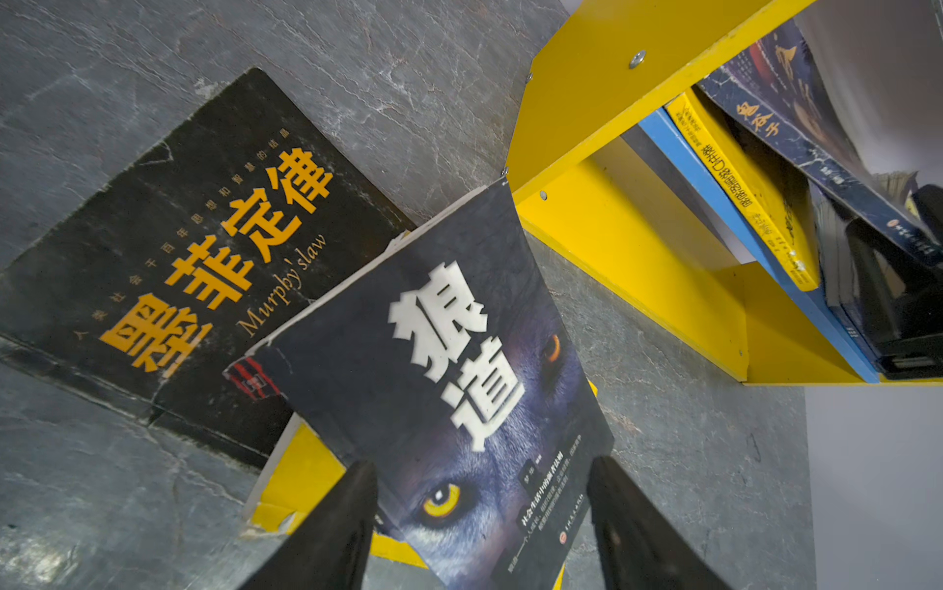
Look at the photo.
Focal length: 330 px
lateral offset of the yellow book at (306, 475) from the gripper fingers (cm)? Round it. About 7cm to the left, I think.
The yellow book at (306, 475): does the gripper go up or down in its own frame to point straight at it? For pointing at the yellow book at (306, 475), the required vertical shift in the gripper's frame is down.
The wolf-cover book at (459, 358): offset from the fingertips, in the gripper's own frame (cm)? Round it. You'd move 1cm to the left, 2cm down and 8cm forward.
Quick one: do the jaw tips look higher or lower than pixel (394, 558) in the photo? The jaw tips are higher in the photo.
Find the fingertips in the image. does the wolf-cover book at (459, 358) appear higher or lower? In the image, the wolf-cover book at (459, 358) appears higher than the fingertips.
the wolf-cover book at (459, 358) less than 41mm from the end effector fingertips no
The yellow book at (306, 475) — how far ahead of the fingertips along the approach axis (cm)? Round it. 3cm in the pointing direction.
